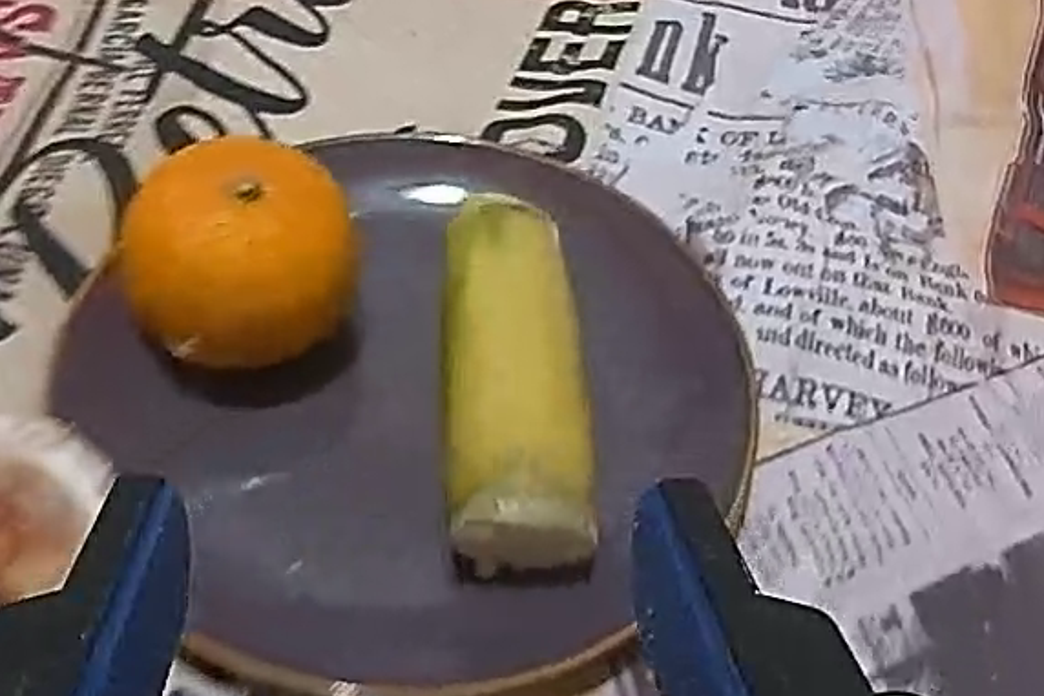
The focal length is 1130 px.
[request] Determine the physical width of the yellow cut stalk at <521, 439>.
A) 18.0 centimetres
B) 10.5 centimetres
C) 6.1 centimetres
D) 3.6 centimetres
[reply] D) 3.6 centimetres
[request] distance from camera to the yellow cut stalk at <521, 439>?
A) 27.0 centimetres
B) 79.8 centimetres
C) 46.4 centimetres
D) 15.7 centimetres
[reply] A) 27.0 centimetres
